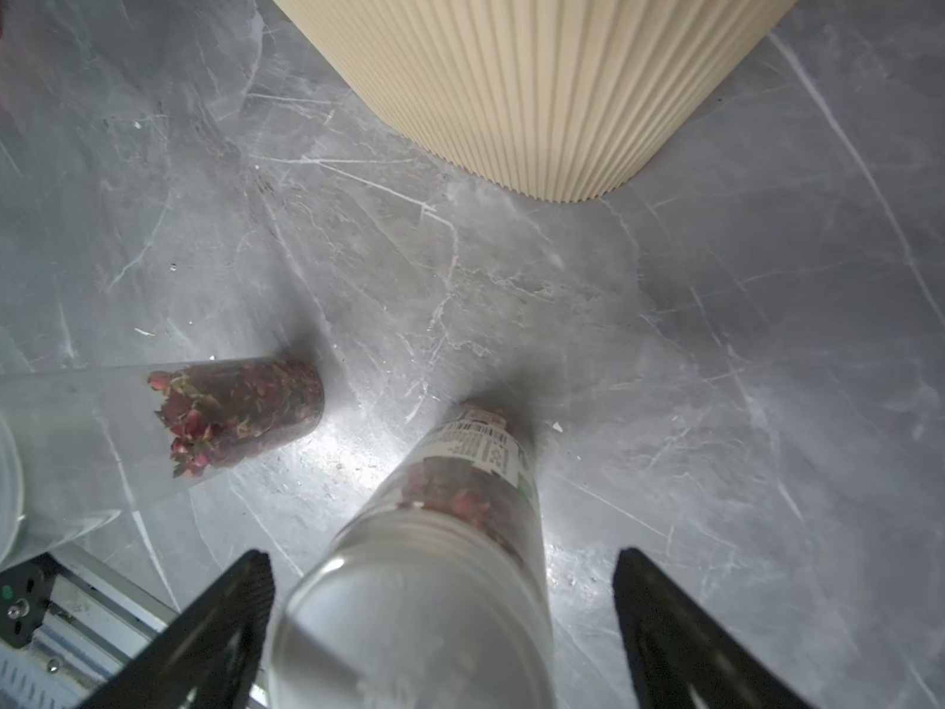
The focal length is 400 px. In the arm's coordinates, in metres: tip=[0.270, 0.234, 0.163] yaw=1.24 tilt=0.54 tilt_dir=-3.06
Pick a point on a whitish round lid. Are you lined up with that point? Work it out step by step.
Whitish round lid: pixel (395, 631)
Where the gripper would land: (433, 571)
Gap right in the image ≈ -0.005 m
Gap up in the image ≈ -0.005 m
Image right, in the arm's axes = (cos(yaw), sin(yaw)) = (cos(1.24), sin(1.24)) = (0.325, 0.946)
Image up, in the arm's axes = (-sin(yaw), cos(yaw)) = (-0.946, 0.325)
Move = gap right × image right + gap up × image up = -0.005 × (0.325, 0.946) + (-0.005) × (-0.946, 0.325) = (0.003, -0.006) m
Goal = tip + move = (0.270, 0.234) + (0.003, -0.006) = (0.273, 0.228) m
Distance to move = √(0.003² + (-0.006)²) = 0.007 m
Lined up (within 0.02 m)? 0.007 < 0.02, so yes
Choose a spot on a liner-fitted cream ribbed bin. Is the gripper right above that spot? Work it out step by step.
Liner-fitted cream ribbed bin: pixel (544, 92)
Where the gripper would land: (433, 571)
Gap right in the image ≈ 0.027 m
Gap up in the image ≈ 0.122 m
Image right, in the arm's axes = (cos(yaw), sin(yaw)) = (cos(1.24), sin(1.24)) = (0.325, 0.946)
Image up, in the arm's axes = (-sin(yaw), cos(yaw)) = (-0.946, 0.325)
Move = gap right × image right + gap up × image up = 0.027 × (0.325, 0.946) + 0.122 × (-0.946, 0.325) = (-0.107, 0.065) m
Goal = tip + move = (0.270, 0.234) + (-0.107, 0.065) = (0.163, 0.299) m
Distance to move = √((-0.107)² + 0.065²) = 0.125 m
Lined up (within 0.02 m)? 0.125 ≥ 0.02, so no
